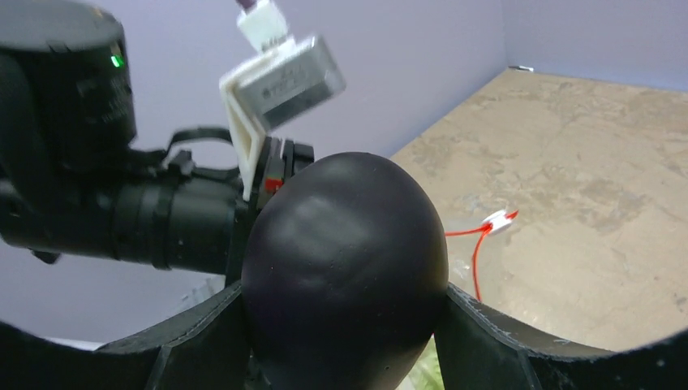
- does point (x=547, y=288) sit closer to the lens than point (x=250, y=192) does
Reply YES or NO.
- NO
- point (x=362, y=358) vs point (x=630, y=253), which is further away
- point (x=630, y=253)
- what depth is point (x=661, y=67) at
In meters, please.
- 0.55 meters
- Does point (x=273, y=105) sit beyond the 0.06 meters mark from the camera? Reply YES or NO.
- YES
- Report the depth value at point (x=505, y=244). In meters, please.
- 0.46 meters
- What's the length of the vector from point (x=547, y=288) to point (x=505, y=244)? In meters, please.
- 0.08 meters
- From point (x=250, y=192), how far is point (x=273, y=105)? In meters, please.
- 0.04 meters
